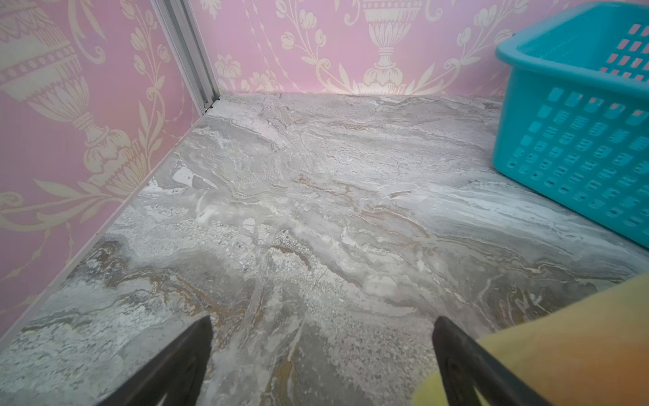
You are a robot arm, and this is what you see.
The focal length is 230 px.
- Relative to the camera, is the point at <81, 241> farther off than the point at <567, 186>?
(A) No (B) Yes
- B
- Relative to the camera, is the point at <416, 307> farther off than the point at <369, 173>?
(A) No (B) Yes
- A
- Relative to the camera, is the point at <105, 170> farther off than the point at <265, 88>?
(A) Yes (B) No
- B
